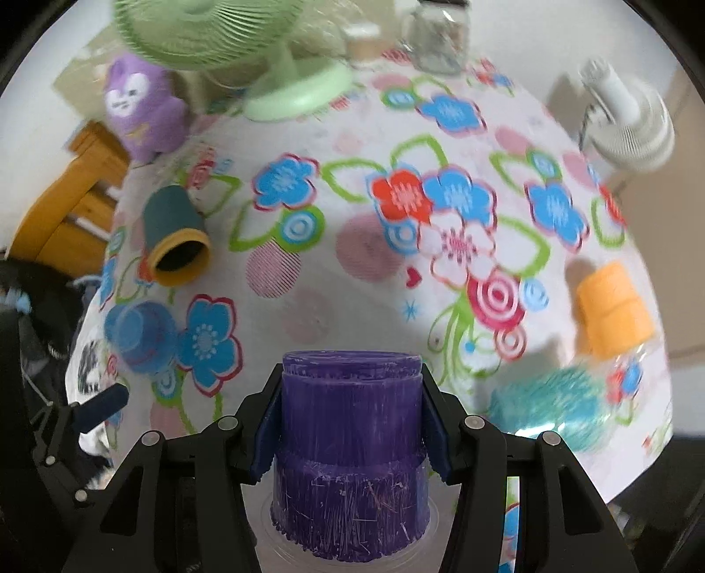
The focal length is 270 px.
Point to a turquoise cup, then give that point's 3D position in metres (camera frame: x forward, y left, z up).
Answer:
(549, 410), at (0.121, -0.119, -0.066)

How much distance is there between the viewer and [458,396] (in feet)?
0.608

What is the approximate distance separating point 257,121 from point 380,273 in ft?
0.950

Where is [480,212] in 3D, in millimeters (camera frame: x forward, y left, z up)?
(220, -120, 82)

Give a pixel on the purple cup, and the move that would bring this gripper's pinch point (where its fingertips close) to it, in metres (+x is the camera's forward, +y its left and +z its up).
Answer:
[350,450], offset (-0.055, 0.001, -0.009)

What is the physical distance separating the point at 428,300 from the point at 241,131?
0.335 m

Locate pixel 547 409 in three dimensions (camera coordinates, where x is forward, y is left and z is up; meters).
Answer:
(0.122, -0.118, -0.065)

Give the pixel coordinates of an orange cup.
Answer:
(615,304)

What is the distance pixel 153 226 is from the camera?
209mm

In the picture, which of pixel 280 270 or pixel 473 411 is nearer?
pixel 473 411

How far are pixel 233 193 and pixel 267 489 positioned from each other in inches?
11.86

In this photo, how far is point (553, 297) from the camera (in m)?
0.190

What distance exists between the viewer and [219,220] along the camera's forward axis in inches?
10.32

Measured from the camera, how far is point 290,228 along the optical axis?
0.796 feet

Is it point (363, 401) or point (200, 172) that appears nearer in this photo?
point (363, 401)

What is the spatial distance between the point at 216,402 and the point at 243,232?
0.545ft

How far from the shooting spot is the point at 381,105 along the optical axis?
0.908ft

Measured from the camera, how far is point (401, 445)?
0.079m

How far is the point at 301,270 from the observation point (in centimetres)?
23.0
